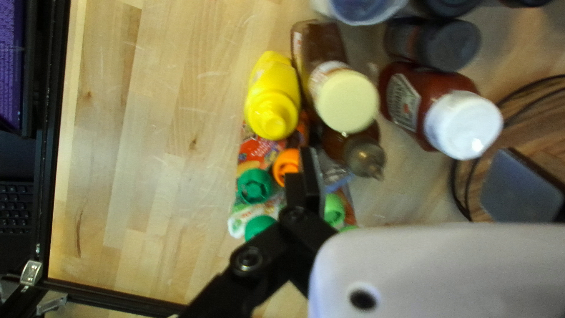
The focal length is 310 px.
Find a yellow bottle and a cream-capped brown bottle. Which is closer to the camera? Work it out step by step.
Yellow bottle: pixel (271, 97), depth ≈ 24.5 cm
Cream-capped brown bottle: pixel (344, 100), depth ≈ 18.0 cm
Compare the depths: 18.0 < 24.5
Answer: cream-capped brown bottle
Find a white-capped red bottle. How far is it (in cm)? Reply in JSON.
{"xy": [462, 123], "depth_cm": 24.5}
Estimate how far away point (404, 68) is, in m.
0.324
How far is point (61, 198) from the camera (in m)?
0.431
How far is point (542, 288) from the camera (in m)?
0.067
